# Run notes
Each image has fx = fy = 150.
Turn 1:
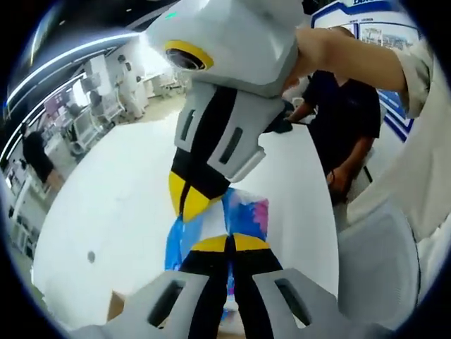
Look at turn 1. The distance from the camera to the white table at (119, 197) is 362 mm.
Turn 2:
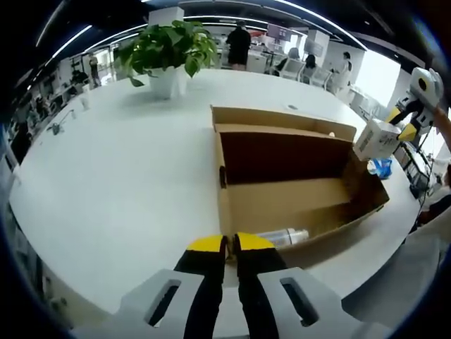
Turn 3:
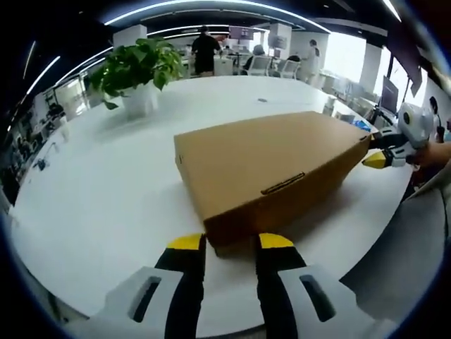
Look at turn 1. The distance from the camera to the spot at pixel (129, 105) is 2587 mm.
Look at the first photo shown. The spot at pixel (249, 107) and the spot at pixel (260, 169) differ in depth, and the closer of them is the spot at pixel (249, 107).
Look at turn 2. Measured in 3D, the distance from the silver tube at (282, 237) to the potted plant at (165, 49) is 508 mm.
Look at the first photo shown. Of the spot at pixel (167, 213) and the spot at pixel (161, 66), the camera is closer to the spot at pixel (167, 213).
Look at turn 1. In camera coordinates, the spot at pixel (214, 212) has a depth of 123 mm.
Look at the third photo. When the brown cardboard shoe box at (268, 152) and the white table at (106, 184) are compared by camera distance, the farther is the white table.
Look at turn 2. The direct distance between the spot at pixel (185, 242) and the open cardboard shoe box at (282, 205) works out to 157 mm.
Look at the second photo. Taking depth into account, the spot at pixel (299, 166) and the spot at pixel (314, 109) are 461 mm apart.
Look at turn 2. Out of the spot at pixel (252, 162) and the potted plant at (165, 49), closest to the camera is the spot at pixel (252, 162).
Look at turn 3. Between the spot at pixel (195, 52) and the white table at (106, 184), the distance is 2757 mm.
